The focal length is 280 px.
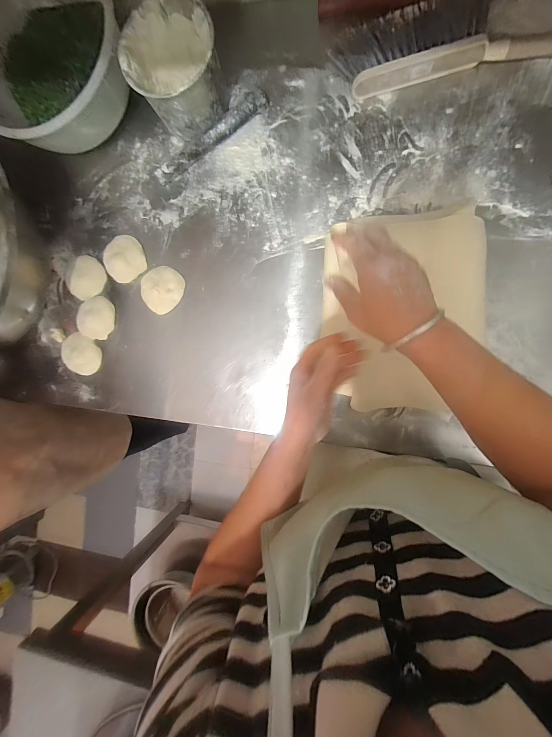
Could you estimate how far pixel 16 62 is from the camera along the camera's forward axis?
525 millimetres

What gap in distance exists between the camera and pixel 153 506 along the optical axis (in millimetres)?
1468

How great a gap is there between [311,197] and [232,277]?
0.662ft

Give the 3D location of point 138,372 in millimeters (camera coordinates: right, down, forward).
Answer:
(-291, 9, 594)

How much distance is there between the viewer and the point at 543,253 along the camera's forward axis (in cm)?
44.9

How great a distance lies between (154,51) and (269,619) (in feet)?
2.592

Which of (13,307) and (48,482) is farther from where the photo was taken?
(48,482)

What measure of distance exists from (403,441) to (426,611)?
35.1 cm

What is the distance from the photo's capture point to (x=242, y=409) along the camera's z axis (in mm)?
546

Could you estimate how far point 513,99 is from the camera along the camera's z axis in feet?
1.481

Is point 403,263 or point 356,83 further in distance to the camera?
point 356,83

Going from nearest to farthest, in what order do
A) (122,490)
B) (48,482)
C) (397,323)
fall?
(397,323)
(48,482)
(122,490)

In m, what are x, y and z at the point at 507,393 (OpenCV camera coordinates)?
(0.197, 0.021, 0.240)

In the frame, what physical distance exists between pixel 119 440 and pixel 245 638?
74.7 centimetres

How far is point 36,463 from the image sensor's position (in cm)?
60.2

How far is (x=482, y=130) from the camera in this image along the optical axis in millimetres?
461

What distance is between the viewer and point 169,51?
0.486 m

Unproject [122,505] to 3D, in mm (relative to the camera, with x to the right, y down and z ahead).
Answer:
(-901, 800, 1651)

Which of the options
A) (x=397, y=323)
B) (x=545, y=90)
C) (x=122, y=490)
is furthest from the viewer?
(x=122, y=490)

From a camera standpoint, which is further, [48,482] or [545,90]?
[48,482]

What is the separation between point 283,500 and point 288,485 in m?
0.019

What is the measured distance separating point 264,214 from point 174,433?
0.980 meters

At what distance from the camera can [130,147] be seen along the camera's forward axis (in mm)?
560
